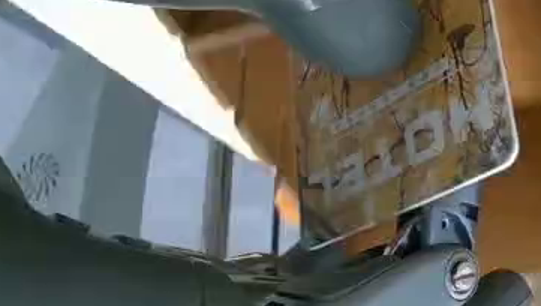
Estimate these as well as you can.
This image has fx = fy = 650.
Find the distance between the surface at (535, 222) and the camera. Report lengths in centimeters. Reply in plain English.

The scene depth at the surface at (535, 222) is 21.0 centimeters.

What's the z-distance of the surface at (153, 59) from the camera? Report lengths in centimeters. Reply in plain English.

Looking through the camera, the surface at (153, 59) is about 34.9 centimeters away.

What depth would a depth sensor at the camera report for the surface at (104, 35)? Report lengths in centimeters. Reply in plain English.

The photo places the surface at (104, 35) at a depth of 32.9 centimeters.

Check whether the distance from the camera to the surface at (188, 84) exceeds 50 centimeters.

No.

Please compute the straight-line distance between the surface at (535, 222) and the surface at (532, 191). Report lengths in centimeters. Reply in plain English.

Measured in 3D, the distance from the surface at (535, 222) to the surface at (532, 191) is 1.2 centimeters.

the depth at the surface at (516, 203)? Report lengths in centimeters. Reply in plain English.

The distance between the camera and the surface at (516, 203) comes out to 21.7 centimeters.

